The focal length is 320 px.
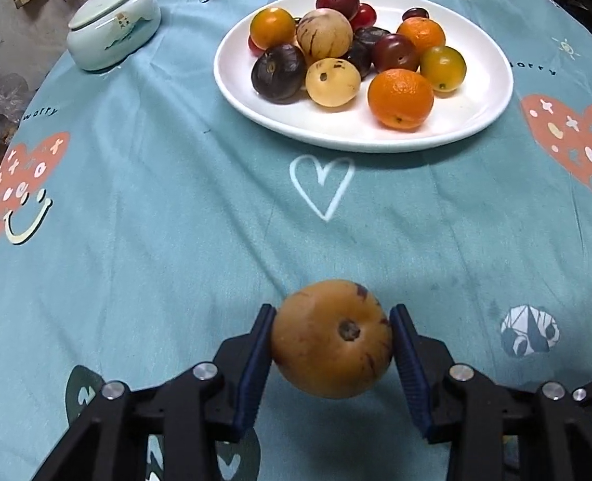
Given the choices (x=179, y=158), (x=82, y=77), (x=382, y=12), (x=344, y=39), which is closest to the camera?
(x=344, y=39)

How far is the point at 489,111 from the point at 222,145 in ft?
0.633

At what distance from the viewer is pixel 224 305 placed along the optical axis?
17.8 centimetres

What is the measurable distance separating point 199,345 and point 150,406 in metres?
0.099

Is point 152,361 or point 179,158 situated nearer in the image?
point 152,361

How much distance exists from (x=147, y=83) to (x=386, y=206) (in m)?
0.261

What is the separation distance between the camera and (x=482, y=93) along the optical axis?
0.690 ft

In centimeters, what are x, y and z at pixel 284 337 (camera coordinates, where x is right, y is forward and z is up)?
(-0.4, 10.4, -3.2)

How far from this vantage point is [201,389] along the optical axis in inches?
2.89

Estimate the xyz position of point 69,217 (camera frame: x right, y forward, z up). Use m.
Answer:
(-0.190, 0.217, 0.017)

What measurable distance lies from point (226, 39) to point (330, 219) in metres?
0.194

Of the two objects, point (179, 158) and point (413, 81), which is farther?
point (179, 158)

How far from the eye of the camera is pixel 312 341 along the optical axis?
0.100m

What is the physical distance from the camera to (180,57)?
11.45 inches

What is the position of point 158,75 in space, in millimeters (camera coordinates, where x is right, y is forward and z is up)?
(-146, 275, 166)

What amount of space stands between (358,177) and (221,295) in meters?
0.113

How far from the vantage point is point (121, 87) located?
282 mm

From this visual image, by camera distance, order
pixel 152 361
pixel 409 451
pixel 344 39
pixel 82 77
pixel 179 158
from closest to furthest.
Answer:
pixel 409 451 → pixel 152 361 → pixel 344 39 → pixel 179 158 → pixel 82 77

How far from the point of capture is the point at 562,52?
24.4 centimetres

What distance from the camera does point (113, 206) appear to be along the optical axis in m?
0.216

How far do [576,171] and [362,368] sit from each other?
0.815 feet

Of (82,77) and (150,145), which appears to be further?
(82,77)

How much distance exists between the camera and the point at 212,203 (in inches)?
8.10
